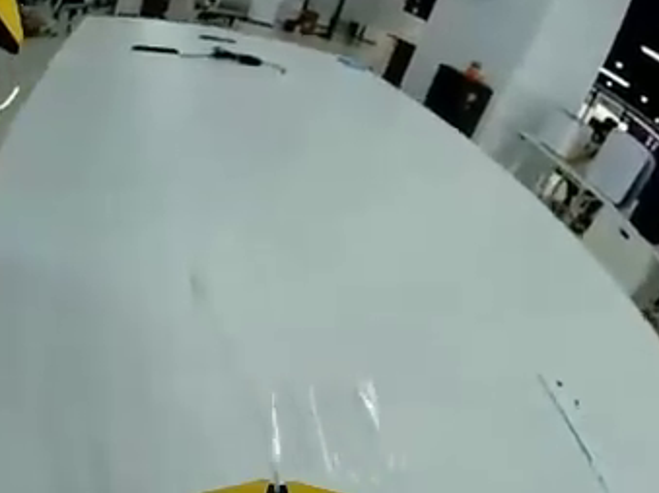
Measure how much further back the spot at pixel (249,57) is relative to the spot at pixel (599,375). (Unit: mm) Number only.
564
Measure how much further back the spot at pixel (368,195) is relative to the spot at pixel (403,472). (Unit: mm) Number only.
337
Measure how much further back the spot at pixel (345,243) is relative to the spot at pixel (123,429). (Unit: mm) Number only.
262
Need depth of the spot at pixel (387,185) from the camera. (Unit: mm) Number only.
661
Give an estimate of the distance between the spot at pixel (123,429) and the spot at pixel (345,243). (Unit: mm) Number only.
319
